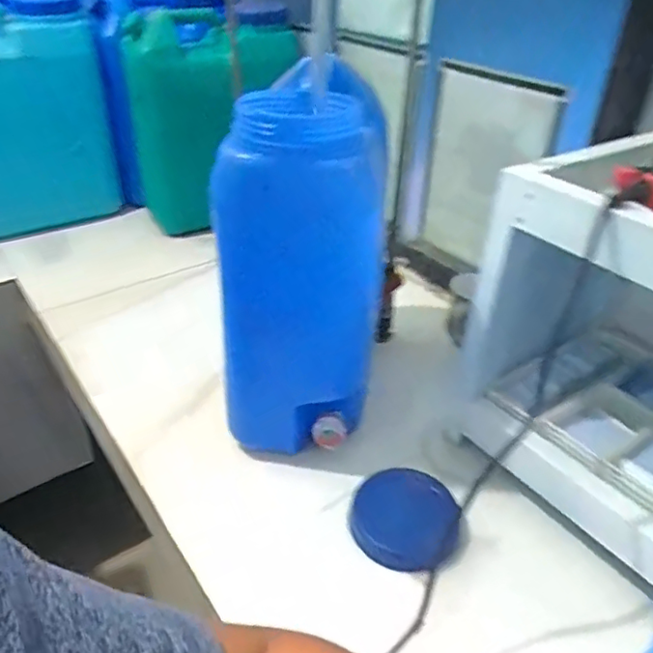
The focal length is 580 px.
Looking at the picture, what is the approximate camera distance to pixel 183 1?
40.64 inches

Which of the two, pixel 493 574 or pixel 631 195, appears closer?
pixel 631 195

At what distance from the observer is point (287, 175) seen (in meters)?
0.54

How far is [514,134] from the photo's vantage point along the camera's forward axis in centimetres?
87.5

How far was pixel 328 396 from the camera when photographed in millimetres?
671

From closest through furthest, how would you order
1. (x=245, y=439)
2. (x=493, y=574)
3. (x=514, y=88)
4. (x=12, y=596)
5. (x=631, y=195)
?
(x=12, y=596)
(x=631, y=195)
(x=493, y=574)
(x=245, y=439)
(x=514, y=88)

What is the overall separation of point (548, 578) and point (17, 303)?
0.94 m

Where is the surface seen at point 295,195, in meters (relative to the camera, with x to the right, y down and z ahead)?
(-0.030, -0.123, 0.551)

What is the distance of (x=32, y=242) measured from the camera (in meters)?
1.09

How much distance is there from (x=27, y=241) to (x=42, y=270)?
0.393 ft

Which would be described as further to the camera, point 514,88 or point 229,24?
point 229,24

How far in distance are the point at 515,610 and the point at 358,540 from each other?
169 millimetres

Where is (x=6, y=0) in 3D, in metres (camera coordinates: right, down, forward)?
(-0.583, -0.593, 1.063)

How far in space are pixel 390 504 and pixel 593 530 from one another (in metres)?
0.20

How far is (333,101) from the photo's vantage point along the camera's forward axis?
541 mm

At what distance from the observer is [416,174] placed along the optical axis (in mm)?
1079

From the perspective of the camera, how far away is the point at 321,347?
0.65m

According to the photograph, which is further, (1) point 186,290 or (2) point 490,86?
(1) point 186,290

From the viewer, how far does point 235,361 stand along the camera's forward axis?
0.65m

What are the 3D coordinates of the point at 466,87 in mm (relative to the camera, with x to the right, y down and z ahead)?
(204, -349, 852)

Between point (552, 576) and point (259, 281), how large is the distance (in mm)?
426

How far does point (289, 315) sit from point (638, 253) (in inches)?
13.34

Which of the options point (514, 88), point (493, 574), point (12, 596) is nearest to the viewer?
point (12, 596)
